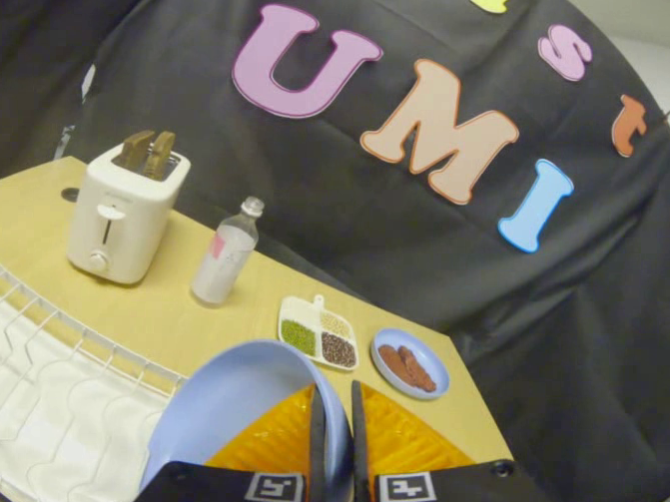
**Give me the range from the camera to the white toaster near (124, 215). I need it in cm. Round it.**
33

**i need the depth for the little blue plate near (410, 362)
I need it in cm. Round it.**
59

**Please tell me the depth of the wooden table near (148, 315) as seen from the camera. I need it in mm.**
385

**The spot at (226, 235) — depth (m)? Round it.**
0.42

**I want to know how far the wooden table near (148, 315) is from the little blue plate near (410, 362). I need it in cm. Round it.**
47

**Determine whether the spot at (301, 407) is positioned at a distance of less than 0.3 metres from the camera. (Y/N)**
Y.

